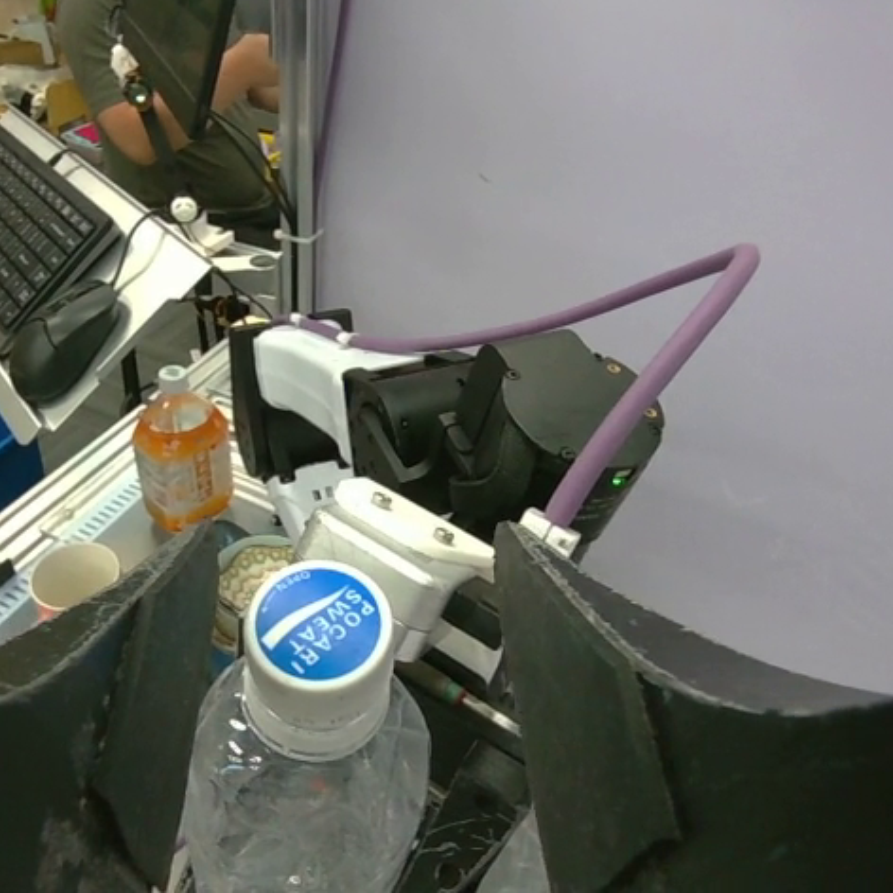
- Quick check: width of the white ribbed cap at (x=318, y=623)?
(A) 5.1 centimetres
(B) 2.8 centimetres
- (B) 2.8 centimetres
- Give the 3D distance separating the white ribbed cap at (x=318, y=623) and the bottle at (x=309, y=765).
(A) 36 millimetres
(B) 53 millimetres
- (A) 36 millimetres
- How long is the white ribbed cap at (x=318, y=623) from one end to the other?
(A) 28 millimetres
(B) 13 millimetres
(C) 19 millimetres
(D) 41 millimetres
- (D) 41 millimetres
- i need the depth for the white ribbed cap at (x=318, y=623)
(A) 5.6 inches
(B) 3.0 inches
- (A) 5.6 inches
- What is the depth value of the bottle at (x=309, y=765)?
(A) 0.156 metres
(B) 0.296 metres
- (A) 0.156 metres
